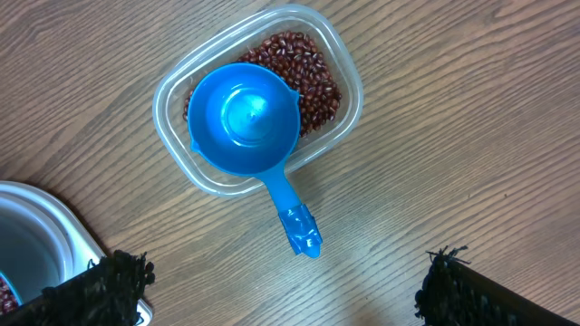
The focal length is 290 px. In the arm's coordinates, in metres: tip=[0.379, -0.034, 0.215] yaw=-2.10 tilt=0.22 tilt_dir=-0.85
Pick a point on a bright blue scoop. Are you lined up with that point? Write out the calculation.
Bright blue scoop: pixel (242, 112)
Spot straight below the gripper: (275, 166)
Offset right in the picture ~ -0.029 m
Offset up in the picture ~ 0.039 m
Picture right, in the arm's axes = (cos(yaw), sin(yaw)) = (cos(-2.10), sin(-2.10)) = (-0.505, -0.863)
Picture up, in the arm's axes = (-sin(yaw), cos(yaw)) = (0.863, -0.505)
Move = offset right * picture right + offset up * picture up = -0.029 * (-0.505, -0.863) + 0.039 * (0.863, -0.505) = (0.048, 0.005) m
Goal = tip + move = (0.379, -0.034) + (0.048, 0.005) = (0.427, -0.029) m
Length of the move = sqrt(0.048**2 + 0.005**2) = 0.048 m
Lined up (within 0.02 m)? 0.048 >= 0.02, so no
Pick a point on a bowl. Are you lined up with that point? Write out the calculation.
Bowl: pixel (293, 17)
Spot straight below the gripper: (275, 166)
Offset right in the picture ~ 0.013 m
Offset up in the picture ~ 0.112 m
Picture right, in the arm's axes = (cos(yaw), sin(yaw)) = (cos(-2.10), sin(-2.10)) = (-0.505, -0.863)
Picture up, in the arm's axes = (-sin(yaw), cos(yaw)) = (0.863, -0.505)
Move = offset right * picture right + offset up * picture up = 0.013 * (-0.505, -0.863) + 0.112 * (0.863, -0.505) = (0.090, -0.068) m
Goal = tip + move = (0.379, -0.034) + (0.090, -0.068) = (0.469, -0.102) m
Length of the move = sqrt(0.090**2 + (-0.068)**2) = 0.113 m
Lined up (within 0.02 m)? 0.113 >= 0.02, so no
